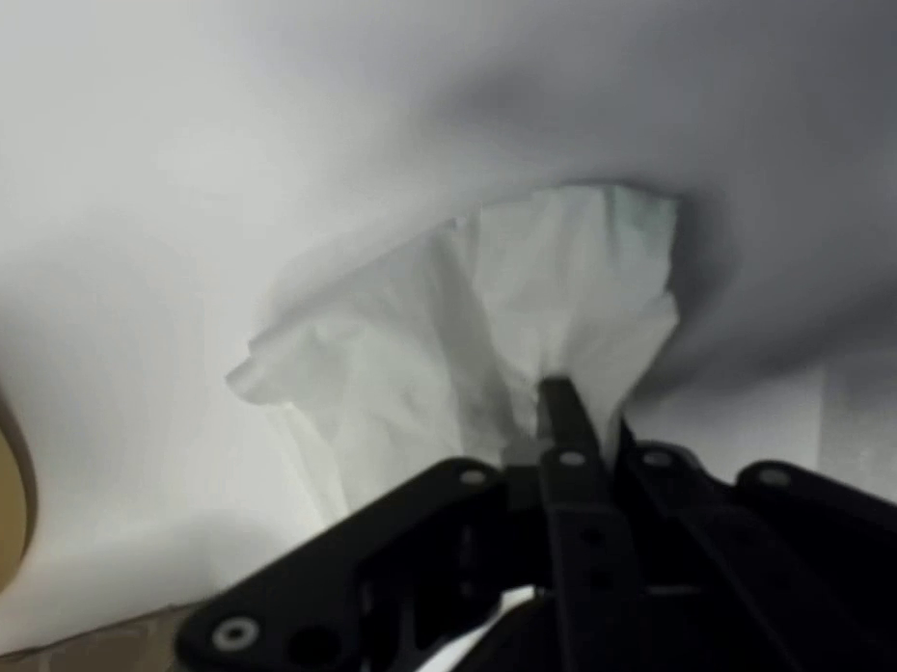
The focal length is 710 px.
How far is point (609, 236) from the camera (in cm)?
15.8
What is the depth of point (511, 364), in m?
0.166
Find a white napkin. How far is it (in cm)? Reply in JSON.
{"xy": [519, 297], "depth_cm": 16.4}
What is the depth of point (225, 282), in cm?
17.7
